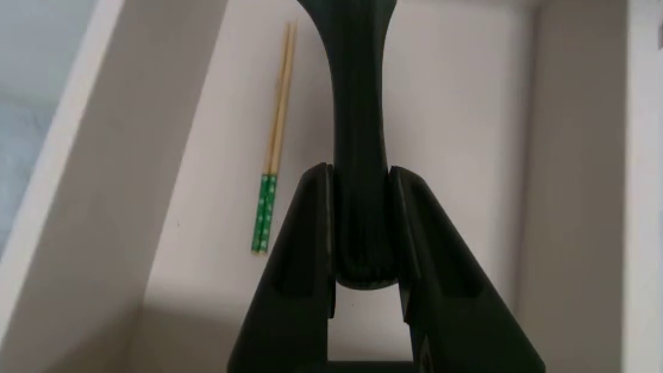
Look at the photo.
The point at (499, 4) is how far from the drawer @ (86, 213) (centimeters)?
Around 43.4 centimeters.
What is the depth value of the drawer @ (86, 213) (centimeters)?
I'd say 26.0 centimeters.
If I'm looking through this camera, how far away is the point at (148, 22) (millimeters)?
290 millimeters or so.
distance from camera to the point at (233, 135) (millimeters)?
386 millimeters or so.
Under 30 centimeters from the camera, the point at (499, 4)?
No
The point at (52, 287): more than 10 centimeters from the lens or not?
Yes
